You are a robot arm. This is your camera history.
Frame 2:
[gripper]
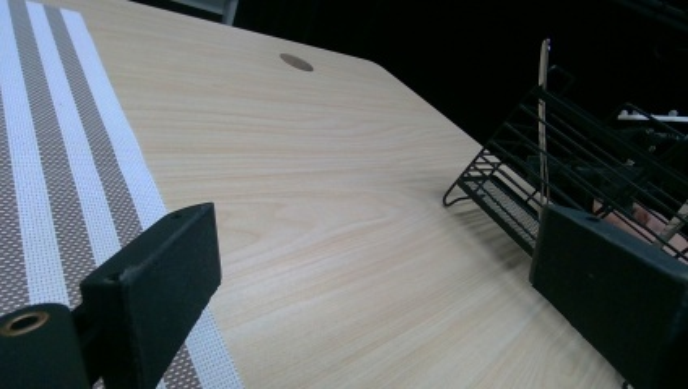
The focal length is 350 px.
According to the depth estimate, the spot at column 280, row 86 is 39.7 cm from the camera.
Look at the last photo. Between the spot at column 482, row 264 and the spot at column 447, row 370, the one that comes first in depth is the spot at column 447, row 370.
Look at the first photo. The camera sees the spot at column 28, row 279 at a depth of 13.8 cm.
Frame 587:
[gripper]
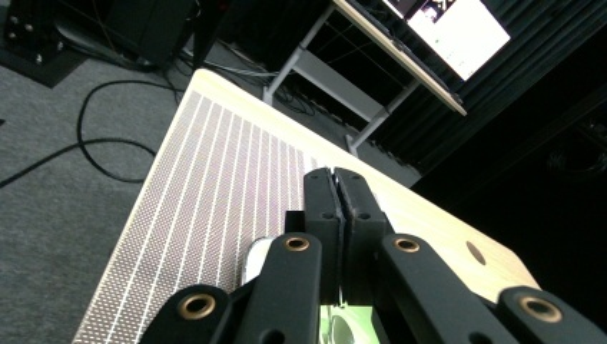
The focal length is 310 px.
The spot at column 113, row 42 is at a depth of 131.7 cm.
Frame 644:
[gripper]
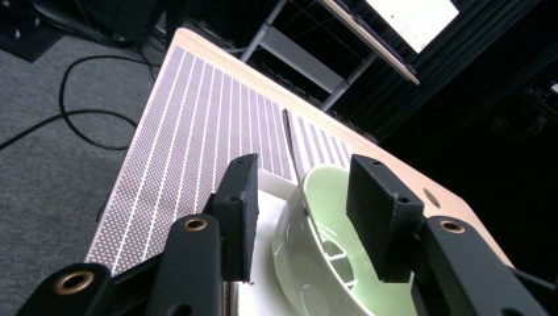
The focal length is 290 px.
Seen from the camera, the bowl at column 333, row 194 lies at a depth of 23.4 cm.
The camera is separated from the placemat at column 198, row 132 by 26.0 cm.
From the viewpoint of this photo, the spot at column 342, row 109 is 270.3 cm away.
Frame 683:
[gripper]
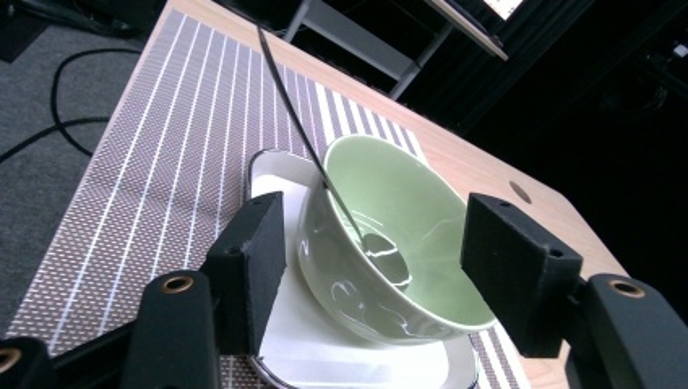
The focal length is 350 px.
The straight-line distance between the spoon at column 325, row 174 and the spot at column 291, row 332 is 8.2 cm.
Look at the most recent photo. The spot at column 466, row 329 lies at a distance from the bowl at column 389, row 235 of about 10.4 cm.
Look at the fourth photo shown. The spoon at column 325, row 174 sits 15.6 cm from the camera.
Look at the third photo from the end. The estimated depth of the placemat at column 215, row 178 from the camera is 27.5 cm.
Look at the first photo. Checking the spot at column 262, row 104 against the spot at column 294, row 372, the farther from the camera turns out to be the spot at column 262, row 104.
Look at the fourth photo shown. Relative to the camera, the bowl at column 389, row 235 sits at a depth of 24.7 cm.
